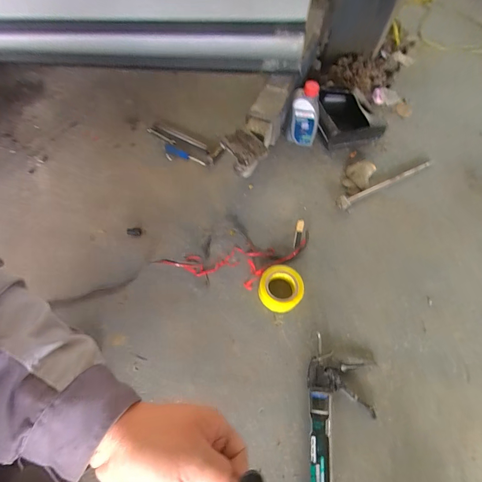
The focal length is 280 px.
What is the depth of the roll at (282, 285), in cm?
75.3
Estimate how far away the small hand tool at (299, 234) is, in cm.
87.2
